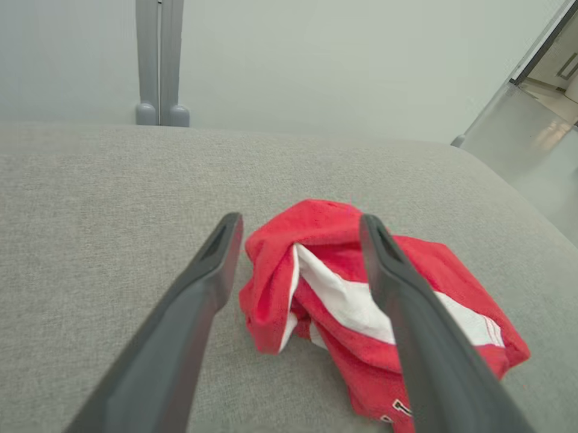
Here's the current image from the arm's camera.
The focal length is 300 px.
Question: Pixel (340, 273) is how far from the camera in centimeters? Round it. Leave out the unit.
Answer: 19

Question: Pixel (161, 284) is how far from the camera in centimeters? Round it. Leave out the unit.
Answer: 22

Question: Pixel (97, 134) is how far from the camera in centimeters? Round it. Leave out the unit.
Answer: 32

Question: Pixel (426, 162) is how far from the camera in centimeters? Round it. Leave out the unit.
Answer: 50

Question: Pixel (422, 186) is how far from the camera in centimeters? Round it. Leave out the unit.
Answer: 42

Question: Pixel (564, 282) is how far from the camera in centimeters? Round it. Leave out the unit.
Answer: 38

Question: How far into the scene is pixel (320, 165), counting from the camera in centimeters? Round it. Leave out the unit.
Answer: 39

